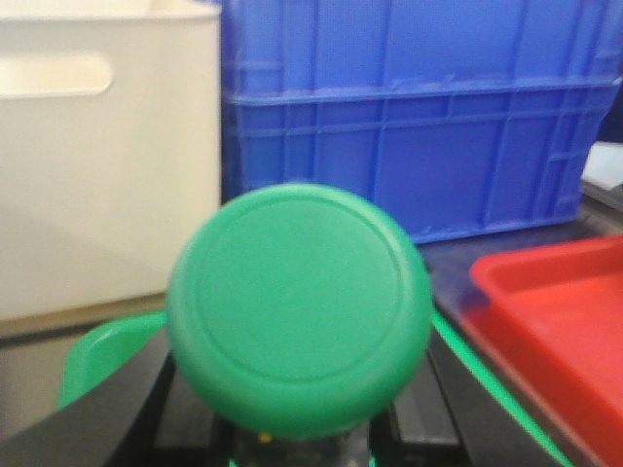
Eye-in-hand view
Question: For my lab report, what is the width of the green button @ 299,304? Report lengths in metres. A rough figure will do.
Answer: 0.04

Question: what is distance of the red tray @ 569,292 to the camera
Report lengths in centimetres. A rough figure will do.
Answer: 44

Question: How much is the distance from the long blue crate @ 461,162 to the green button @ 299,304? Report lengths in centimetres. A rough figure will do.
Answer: 46

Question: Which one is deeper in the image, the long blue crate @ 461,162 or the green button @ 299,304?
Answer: long blue crate

